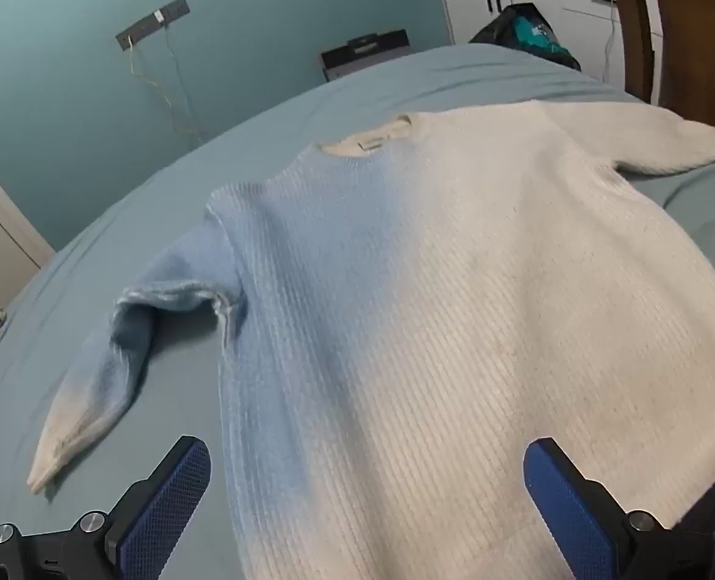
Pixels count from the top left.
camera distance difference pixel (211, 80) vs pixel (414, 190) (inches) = 38.0
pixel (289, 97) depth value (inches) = 62.8
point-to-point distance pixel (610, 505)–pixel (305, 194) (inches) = 19.2
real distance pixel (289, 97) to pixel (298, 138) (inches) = 44.2
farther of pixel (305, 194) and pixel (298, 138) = pixel (298, 138)
